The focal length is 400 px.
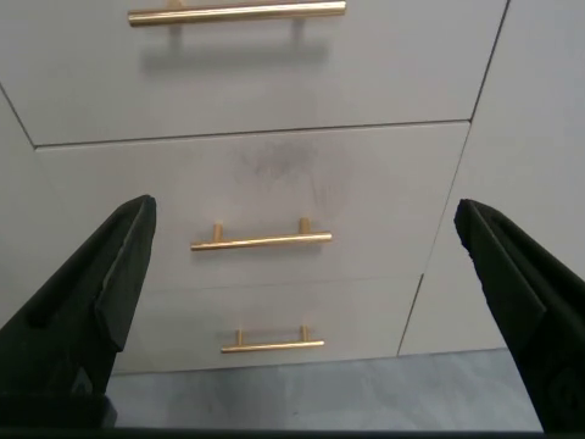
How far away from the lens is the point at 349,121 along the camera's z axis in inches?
15.56

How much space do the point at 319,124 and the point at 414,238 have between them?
23.4 cm

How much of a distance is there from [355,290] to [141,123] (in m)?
0.399

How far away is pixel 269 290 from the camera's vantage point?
23.26 inches

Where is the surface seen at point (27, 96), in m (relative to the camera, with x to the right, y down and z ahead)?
(-0.229, -0.106, 0.335)

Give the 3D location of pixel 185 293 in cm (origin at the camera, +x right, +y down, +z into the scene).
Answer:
(-15.4, 10.7, 57.3)

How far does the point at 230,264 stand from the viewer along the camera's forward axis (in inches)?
21.01

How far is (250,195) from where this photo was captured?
448mm

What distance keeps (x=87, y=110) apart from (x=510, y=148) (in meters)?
0.434

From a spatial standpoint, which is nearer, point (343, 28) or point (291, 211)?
point (343, 28)

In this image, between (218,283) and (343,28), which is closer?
(343,28)

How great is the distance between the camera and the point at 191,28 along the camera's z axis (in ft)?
1.029

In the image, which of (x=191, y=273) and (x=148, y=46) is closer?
(x=148, y=46)

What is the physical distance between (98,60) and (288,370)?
2.106ft

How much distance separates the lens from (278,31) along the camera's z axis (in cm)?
32.4

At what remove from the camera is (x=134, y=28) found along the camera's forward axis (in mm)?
308

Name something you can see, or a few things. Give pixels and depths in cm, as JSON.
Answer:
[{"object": "drawers", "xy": [245, 171], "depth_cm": 42.3}]

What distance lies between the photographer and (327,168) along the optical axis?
434 mm
